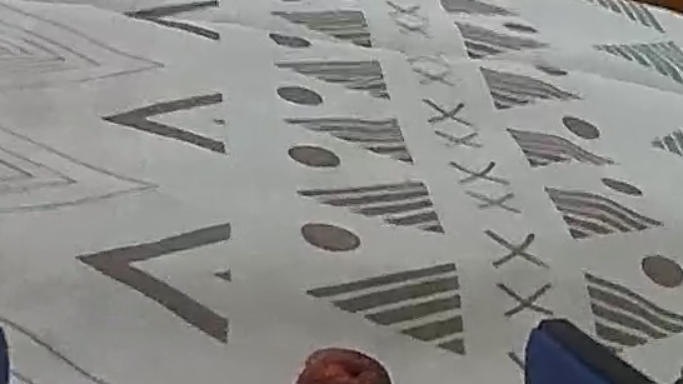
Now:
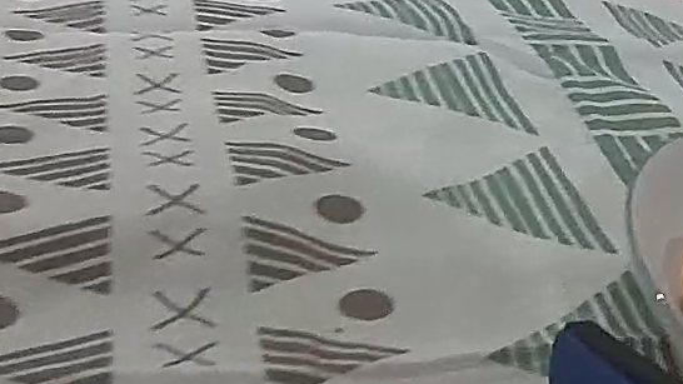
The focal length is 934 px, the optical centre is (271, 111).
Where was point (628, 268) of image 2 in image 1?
out of view
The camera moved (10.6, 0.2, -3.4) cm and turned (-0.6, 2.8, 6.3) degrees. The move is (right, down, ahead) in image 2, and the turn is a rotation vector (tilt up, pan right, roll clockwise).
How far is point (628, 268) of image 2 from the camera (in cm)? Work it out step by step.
In image 1: out of view, so can't triangulate
Estimated depth ≈ 34.3 cm
